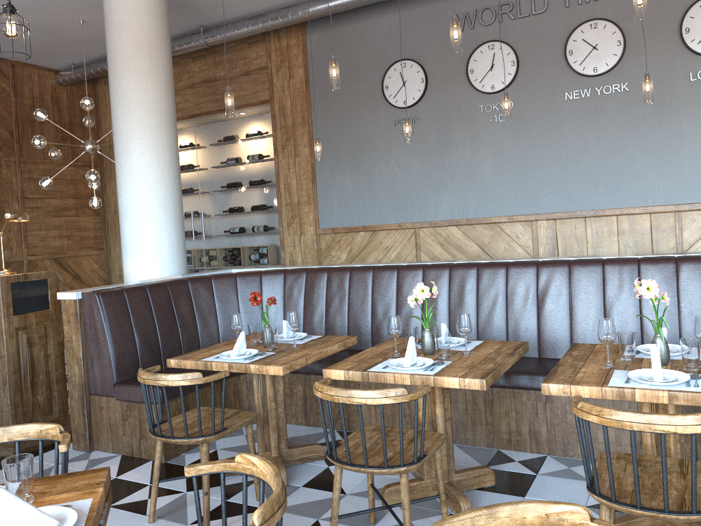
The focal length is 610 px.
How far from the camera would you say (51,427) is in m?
2.28

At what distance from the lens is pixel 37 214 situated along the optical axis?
28.0ft

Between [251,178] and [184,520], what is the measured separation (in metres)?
5.48

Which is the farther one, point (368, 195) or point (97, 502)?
point (368, 195)

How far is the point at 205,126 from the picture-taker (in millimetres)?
8505

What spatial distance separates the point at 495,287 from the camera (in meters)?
4.32

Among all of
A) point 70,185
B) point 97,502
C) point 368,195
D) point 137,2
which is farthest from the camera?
point 70,185

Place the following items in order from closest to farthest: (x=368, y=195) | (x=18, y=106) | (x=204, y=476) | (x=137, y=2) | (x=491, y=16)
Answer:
(x=204, y=476), (x=137, y=2), (x=491, y=16), (x=368, y=195), (x=18, y=106)

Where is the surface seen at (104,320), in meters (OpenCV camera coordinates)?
(-1.72, 0.58, 4.24)

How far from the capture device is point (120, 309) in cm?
436

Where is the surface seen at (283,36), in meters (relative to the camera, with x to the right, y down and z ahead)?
(-0.86, -2.56, 7.75)

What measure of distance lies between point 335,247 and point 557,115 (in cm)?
299

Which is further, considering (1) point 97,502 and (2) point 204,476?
(2) point 204,476

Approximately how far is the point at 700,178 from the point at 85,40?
7.22 metres

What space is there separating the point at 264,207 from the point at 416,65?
2722mm

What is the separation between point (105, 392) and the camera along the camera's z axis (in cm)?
426

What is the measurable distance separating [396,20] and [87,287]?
5982mm

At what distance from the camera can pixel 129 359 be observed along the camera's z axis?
4.33m

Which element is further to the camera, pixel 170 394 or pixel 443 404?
pixel 170 394

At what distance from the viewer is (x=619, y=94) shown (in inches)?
232

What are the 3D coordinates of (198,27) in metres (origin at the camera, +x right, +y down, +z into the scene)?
(-1.89, -2.60, 7.55)

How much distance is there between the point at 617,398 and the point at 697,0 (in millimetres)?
4657

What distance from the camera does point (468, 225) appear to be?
6.69m
